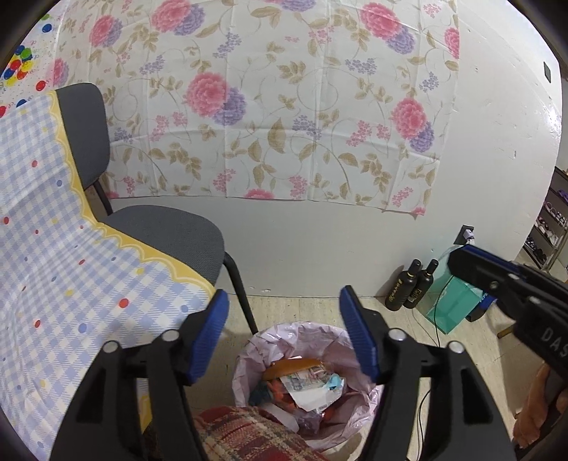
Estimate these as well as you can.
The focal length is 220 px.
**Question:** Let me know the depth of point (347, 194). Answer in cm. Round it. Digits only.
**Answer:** 57

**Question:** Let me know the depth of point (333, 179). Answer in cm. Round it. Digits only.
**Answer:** 54

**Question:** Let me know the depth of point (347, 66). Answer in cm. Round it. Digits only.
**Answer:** 36

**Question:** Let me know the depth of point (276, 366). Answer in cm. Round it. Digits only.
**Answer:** 43

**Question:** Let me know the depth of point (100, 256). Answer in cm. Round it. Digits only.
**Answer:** 28

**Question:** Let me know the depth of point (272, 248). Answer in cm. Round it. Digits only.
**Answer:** 68

